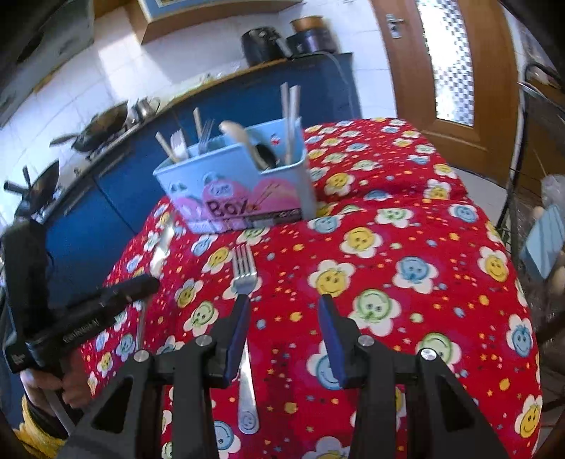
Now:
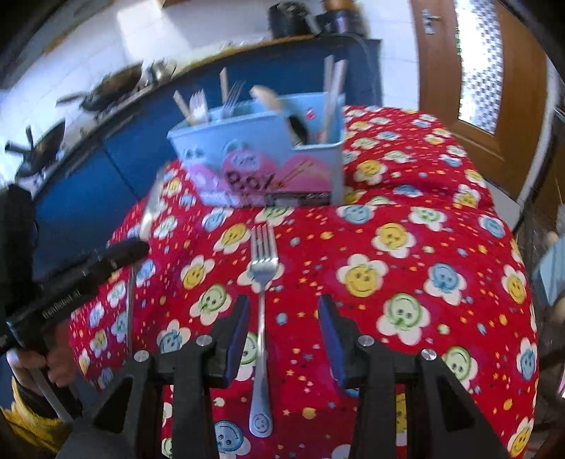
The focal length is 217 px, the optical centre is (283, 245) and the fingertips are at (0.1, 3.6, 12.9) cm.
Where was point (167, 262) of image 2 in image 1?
[163, 287]
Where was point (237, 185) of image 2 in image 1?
[217, 212]
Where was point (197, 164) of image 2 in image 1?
[181, 197]
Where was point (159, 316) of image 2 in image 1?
[157, 334]
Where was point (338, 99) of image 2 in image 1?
[295, 122]
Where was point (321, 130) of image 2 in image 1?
[285, 153]
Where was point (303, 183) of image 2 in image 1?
[275, 203]
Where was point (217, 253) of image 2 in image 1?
[205, 274]
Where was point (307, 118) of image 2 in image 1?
[273, 144]
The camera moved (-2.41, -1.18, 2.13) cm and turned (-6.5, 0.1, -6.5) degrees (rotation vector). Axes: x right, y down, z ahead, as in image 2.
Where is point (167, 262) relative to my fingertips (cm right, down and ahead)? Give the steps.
Same point in image 1: (163, 287)
Lens distortion: too large to triangulate
Estimated depth ≈ 23.0 cm
Right of the camera ≈ -13.7 cm
Down from the camera ≈ 2.1 cm
From the fingertips = (right, down, depth) - fingertips = (-13.7, 2.1, 23.0) - (0.1, 3.6, 12.9) = (-13.8, -1.5, 10.1) cm
Would the fingertips close on that exact spot? no
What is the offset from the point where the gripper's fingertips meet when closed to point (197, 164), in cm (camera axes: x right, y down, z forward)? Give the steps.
Same point in image 1: (181, 197)
Lens distortion: too large to triangulate
Estimated depth ≈ 22.1 cm
Right of the camera ≈ -9.7 cm
Down from the camera ≈ -9.2 cm
From the fingertips = (right, down, depth) - fingertips = (-9.7, -9.2, 22.1) - (0.1, 3.6, 12.9) = (-9.8, -12.8, 9.2) cm
Would the fingertips close on that exact spot? no
